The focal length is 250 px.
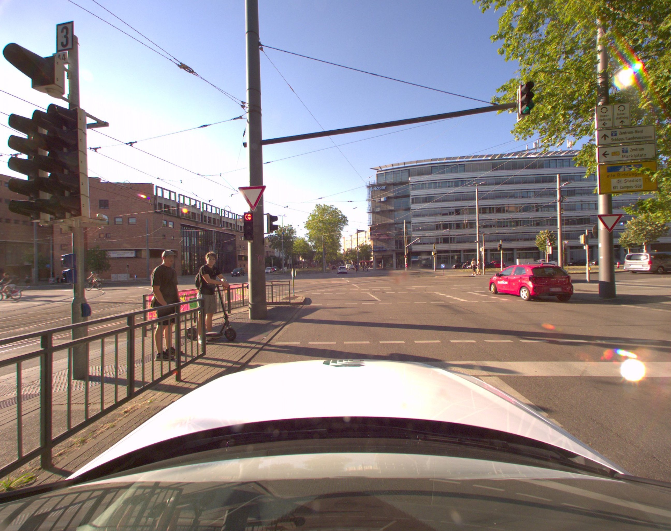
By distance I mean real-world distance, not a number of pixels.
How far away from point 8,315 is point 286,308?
11671 millimetres

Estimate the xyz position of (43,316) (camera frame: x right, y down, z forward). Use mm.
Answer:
(-11373, 1994, 9622)

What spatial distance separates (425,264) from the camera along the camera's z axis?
2420 inches

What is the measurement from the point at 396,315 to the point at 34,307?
17912 millimetres

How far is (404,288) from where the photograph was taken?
15.6 metres

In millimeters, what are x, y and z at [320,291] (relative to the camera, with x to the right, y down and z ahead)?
(-1223, 1671, 15764)

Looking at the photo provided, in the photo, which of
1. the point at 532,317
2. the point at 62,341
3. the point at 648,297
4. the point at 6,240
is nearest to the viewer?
the point at 62,341

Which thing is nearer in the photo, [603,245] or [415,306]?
[415,306]

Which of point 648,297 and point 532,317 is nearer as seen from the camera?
point 532,317

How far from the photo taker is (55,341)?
593 cm

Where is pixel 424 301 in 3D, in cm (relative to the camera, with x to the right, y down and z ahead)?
(344, 152, 1026)

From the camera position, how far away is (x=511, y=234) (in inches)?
2258

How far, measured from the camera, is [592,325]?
6.11m

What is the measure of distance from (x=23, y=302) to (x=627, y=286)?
34284mm

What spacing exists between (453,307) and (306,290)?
33.9 ft

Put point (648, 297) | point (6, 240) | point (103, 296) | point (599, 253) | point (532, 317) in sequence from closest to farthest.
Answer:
point (532, 317) → point (648, 297) → point (103, 296) → point (6, 240) → point (599, 253)

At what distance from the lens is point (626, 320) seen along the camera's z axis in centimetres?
655

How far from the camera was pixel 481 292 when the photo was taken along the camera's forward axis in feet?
43.6

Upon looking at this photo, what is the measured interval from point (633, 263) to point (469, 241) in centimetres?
3708

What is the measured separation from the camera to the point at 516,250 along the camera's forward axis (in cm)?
5777

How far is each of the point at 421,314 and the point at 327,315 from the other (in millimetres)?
2896

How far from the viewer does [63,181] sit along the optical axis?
11.1 ft

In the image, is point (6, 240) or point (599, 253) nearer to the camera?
point (6, 240)
